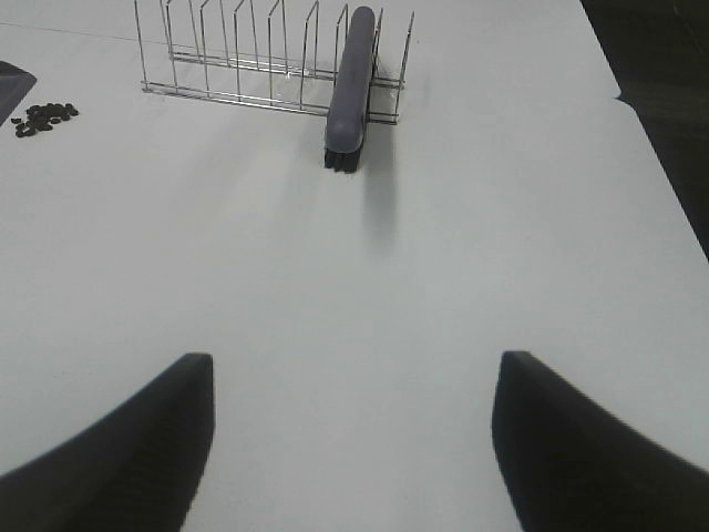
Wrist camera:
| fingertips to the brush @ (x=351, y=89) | 0.386 metres |
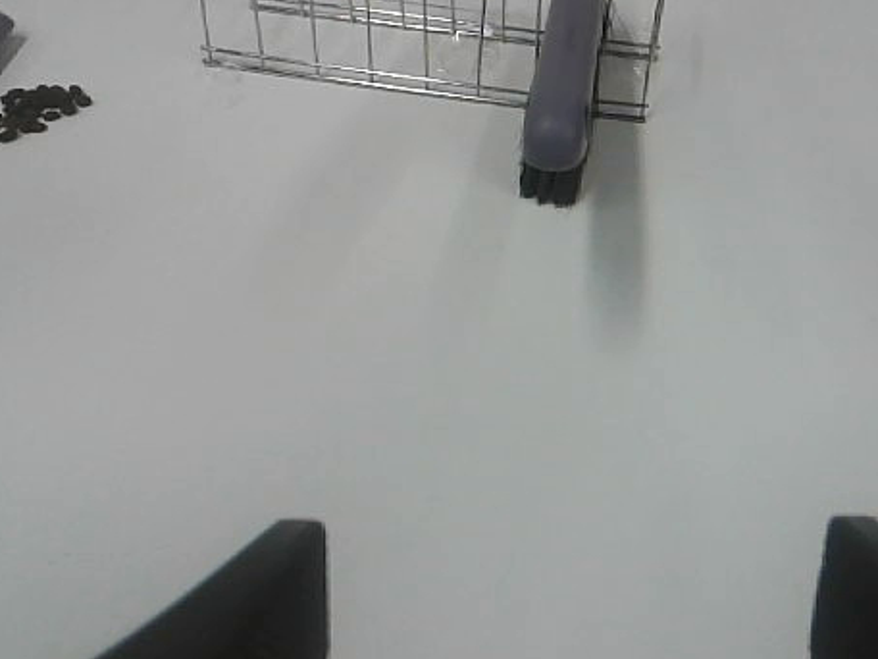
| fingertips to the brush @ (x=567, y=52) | 0.395 metres |
